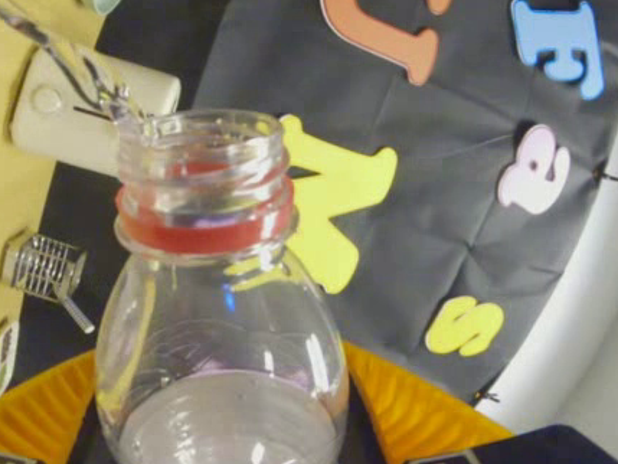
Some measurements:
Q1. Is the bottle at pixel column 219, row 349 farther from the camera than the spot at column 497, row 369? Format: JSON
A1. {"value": false}

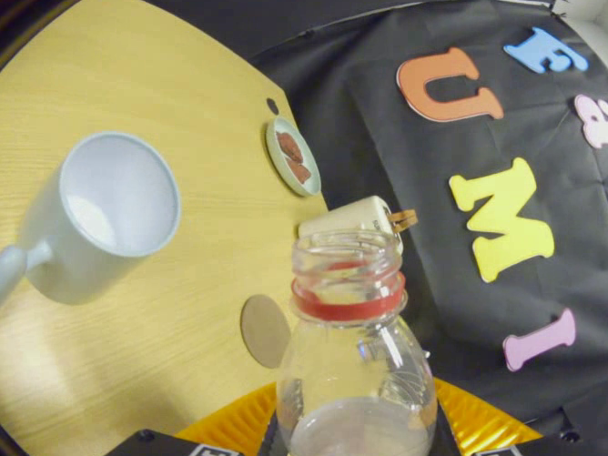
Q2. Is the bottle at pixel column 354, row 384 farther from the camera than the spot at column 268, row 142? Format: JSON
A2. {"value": false}

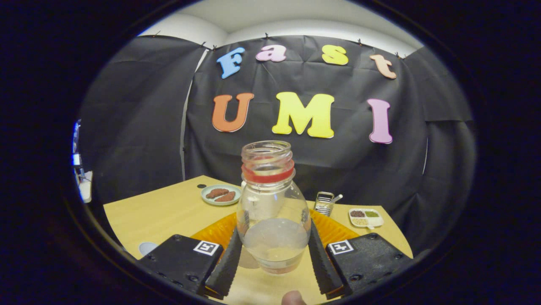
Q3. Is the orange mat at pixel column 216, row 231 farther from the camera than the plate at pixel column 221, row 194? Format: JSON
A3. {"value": false}

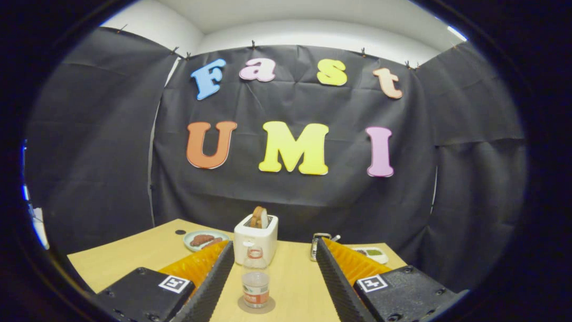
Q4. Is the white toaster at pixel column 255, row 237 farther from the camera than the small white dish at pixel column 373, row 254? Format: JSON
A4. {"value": false}

